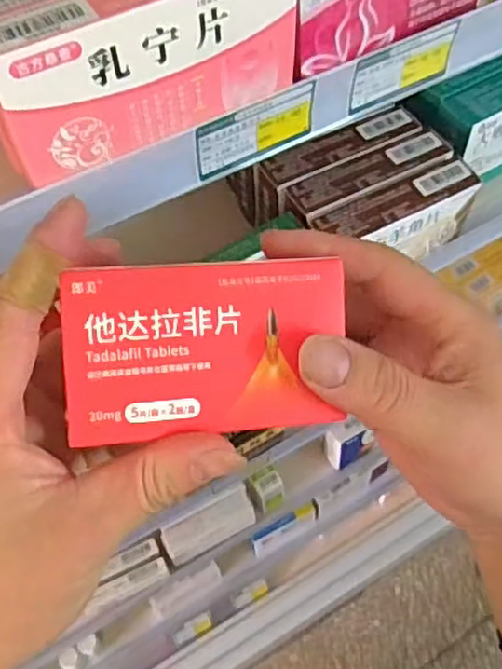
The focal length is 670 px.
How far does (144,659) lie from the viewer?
49.26 inches

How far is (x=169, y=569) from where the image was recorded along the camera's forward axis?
2.825 feet

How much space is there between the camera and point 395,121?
1.792ft

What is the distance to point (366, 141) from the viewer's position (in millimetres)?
536

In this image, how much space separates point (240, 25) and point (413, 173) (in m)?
0.261

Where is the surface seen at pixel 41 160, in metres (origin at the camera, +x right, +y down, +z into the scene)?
(-0.092, -0.076, 0.291)

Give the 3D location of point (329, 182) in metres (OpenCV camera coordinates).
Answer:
(0.060, -0.117, 0.513)

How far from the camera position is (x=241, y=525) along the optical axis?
2.907 feet

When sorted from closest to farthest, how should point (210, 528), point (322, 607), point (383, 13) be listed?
point (383, 13) → point (210, 528) → point (322, 607)

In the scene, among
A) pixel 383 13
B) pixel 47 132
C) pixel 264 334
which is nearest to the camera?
pixel 264 334

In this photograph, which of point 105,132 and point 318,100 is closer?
point 105,132

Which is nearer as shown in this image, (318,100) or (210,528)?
(318,100)

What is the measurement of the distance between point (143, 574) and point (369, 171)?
57.2 centimetres

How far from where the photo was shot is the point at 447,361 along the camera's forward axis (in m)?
0.258

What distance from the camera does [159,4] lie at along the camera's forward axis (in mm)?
264

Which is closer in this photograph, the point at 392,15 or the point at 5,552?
the point at 5,552

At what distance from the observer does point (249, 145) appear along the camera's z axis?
351 mm

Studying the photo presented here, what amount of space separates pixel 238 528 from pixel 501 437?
2.249 feet

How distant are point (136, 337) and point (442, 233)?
14.92 inches

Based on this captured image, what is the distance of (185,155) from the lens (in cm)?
33.3

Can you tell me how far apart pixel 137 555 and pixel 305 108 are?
2.143ft

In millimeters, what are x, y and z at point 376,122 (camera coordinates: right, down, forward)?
(103, -174, 546)

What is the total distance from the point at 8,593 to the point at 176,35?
220 mm
